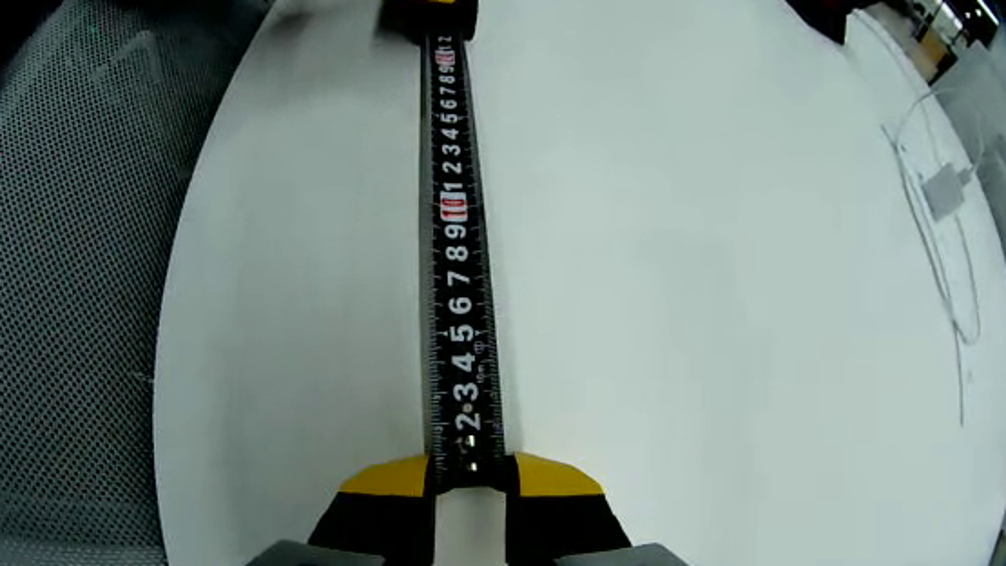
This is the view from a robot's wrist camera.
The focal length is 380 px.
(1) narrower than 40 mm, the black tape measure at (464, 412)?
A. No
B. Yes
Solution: B
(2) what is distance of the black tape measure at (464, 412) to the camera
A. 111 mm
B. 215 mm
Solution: A
